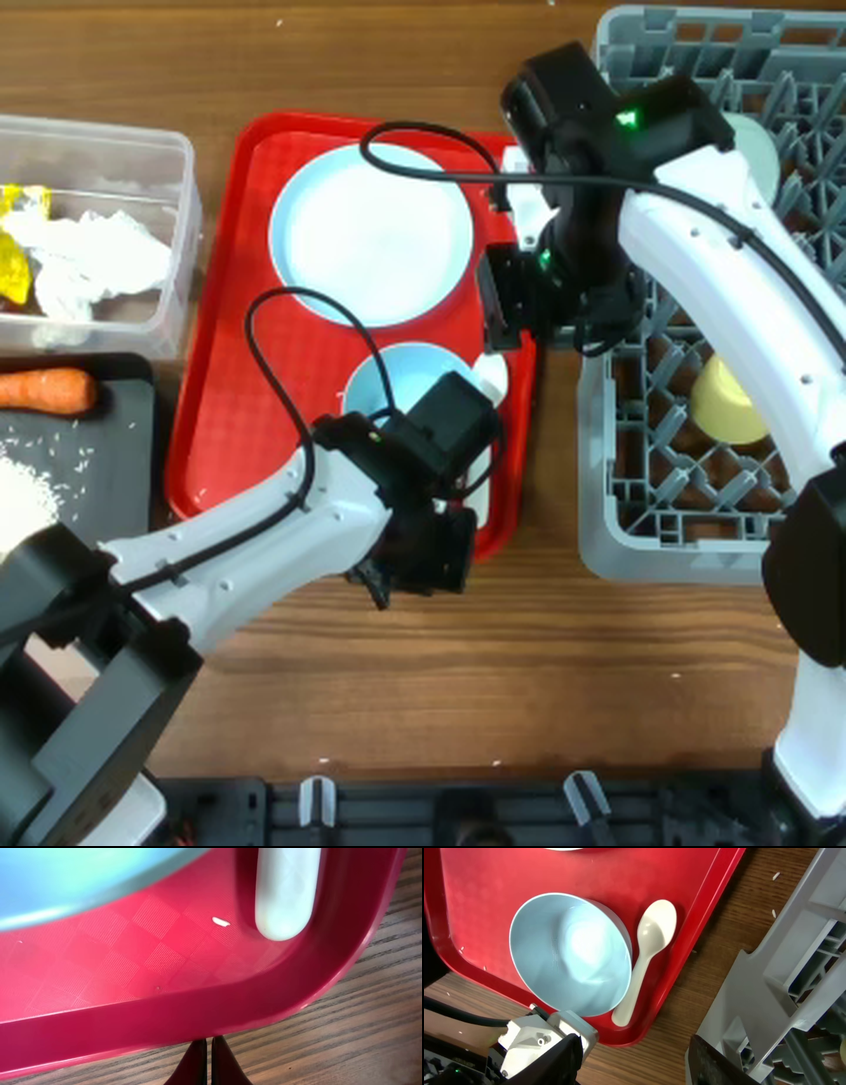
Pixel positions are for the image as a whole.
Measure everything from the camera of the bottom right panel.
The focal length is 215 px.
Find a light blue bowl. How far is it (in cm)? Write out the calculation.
Pixel: (572, 954)
Edges: (556, 1008), (584, 900)
Size in pixels = √((584 − 556)² + (1008 − 900)²) = 112 px
Real size ≈ 11.1 cm
Distance = focal length × real size ÷ size in pixels = 215 × 11.1 ÷ 112 = 21.3 cm
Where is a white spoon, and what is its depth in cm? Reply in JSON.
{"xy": [645, 960], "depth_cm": 20.8}
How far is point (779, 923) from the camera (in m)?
0.145
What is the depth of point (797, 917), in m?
0.131
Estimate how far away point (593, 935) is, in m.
0.221
